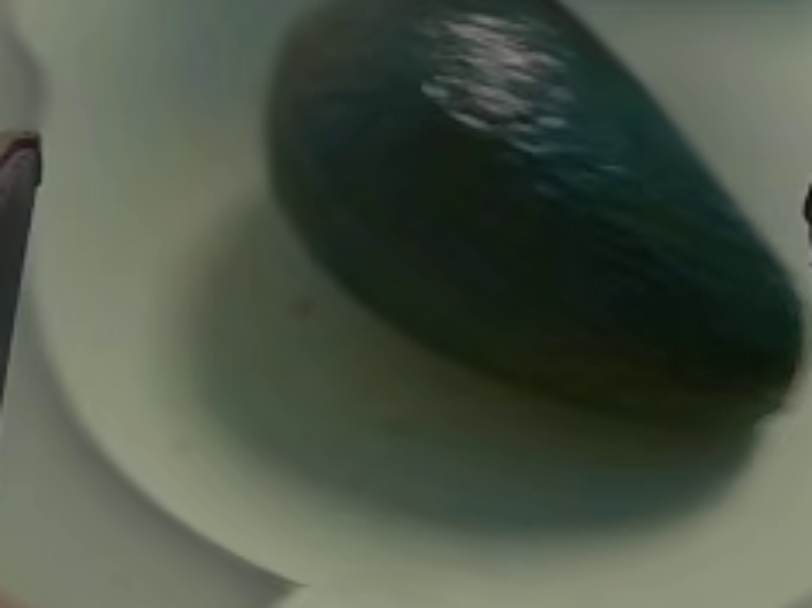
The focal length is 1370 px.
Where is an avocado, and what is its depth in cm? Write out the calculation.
Position in the image: (475, 167)
Endpoints: (317, 7), (729, 420)
Size in the image = sqrt((729 - 317)^2 + (420 - 7)^2) = 583 px
True size: about 7.9 cm
Distance from the camera = focal length * true size / size in the image = 1370 * 7.9 / 583 = 18.6 cm
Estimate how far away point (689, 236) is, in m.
0.174
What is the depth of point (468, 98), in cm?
17.2
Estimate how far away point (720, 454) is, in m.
0.199
